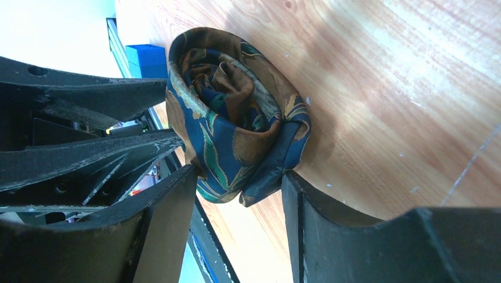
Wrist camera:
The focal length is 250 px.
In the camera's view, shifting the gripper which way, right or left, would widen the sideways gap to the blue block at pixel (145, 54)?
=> right
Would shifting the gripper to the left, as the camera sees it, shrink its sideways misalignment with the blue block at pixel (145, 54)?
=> yes
